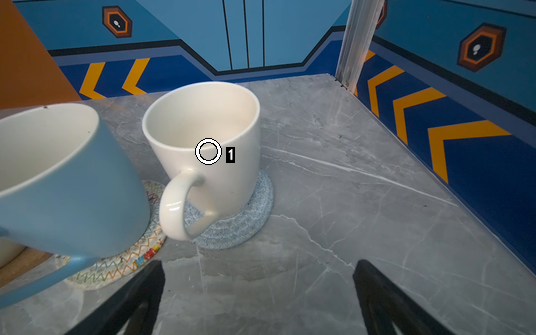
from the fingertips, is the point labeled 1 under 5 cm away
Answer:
No.
